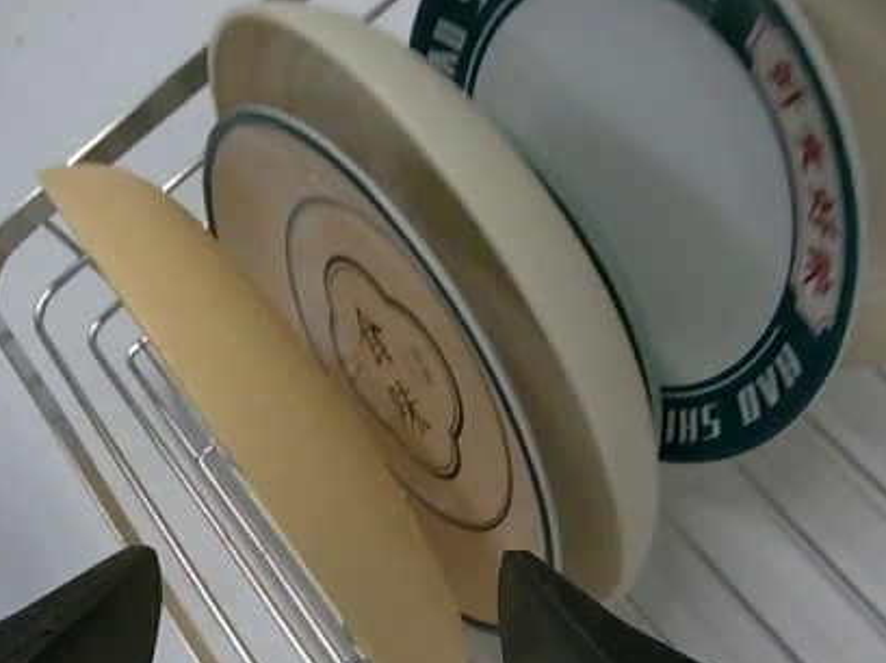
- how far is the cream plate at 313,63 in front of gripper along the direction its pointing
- 0.108 m.
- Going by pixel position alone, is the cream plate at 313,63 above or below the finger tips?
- Above.
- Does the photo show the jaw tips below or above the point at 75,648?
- Above.
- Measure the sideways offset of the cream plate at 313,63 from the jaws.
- Left 0.005 m.
